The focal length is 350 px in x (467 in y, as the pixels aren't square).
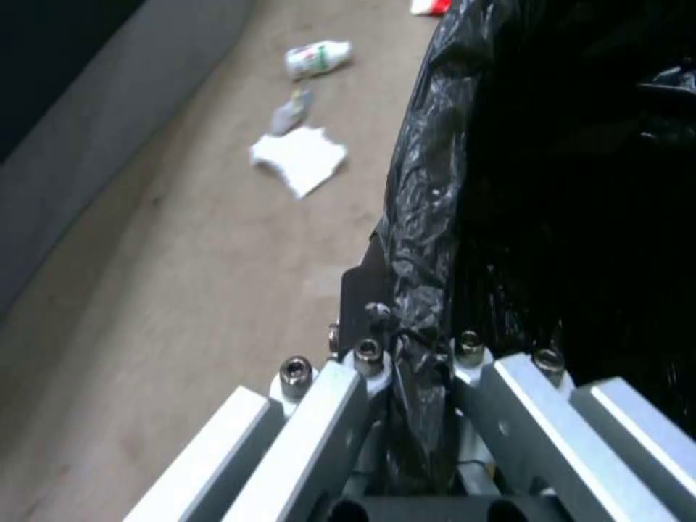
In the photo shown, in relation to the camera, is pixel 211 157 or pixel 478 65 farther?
pixel 211 157

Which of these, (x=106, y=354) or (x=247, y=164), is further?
(x=247, y=164)

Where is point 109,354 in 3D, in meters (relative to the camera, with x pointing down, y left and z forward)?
(0.101, 0.352, 0.519)

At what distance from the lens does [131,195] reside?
0.682 m

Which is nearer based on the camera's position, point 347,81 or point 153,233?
point 153,233

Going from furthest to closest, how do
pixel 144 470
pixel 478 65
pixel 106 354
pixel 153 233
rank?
pixel 153 233, pixel 106 354, pixel 144 470, pixel 478 65

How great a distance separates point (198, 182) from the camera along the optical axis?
66.9cm

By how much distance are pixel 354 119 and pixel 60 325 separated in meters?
0.568

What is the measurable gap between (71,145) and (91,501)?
1.474 ft

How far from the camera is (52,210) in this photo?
1.991ft

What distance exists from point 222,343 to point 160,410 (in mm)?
101

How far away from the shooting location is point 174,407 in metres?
0.468

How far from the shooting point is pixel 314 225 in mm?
577

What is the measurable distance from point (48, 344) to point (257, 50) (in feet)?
2.094

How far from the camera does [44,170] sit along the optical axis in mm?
578

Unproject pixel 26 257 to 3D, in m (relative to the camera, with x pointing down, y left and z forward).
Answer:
(-0.008, 0.538, 0.586)

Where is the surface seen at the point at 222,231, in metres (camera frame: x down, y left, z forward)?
(-0.041, 0.211, 0.601)

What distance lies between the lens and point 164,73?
75.6 cm

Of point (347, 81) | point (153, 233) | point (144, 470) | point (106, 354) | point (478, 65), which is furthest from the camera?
point (347, 81)

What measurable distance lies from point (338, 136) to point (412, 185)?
58.5cm

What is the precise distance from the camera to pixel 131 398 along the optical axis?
48.2 centimetres

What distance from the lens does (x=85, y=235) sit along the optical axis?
645 millimetres

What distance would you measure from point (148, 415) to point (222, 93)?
55.9 centimetres
